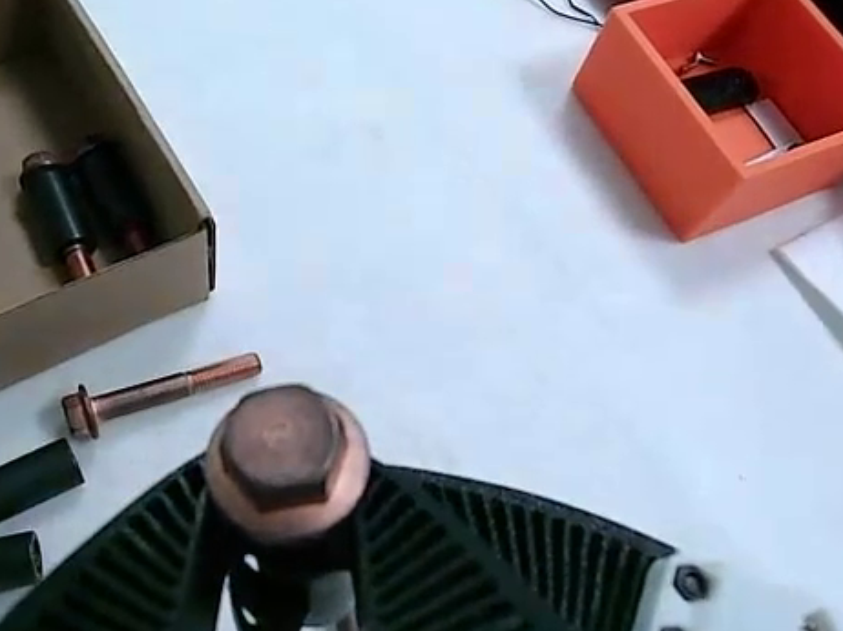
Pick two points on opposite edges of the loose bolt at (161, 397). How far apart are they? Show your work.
Actual span ≈ 6.4 cm
Edge pixels: (65, 417), (235, 382)
Span in the image = sqrt((235 - 65)^2 + (417 - 382)^2) = 174 px
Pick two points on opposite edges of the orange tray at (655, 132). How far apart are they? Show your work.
Actual span ≈ 11.5 cm
Edge pixels: (626, 166), (830, 22)
Span in the image = sqrt((830 - 626)^2 + (166 - 22)^2) = 250 px
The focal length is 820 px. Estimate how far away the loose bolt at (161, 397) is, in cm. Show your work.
Depth = focal length * actual span / span in the image = 820 * 6.4 / 174 = 30.2 cm
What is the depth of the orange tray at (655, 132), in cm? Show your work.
Depth = focal length * actual span / span in the image = 820 * 11.5 / 250 = 37.7 cm
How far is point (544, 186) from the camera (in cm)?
38.4
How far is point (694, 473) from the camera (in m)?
0.33
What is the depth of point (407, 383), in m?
0.33
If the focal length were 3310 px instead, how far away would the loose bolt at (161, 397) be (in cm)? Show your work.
Depth = focal length * actual span / span in the image = 3310 * 6.4 / 174 = 121.7 cm
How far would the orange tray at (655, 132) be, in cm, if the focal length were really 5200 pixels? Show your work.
Depth = focal length * actual span / span in the image = 5200 * 11.5 / 250 = 239.2 cm
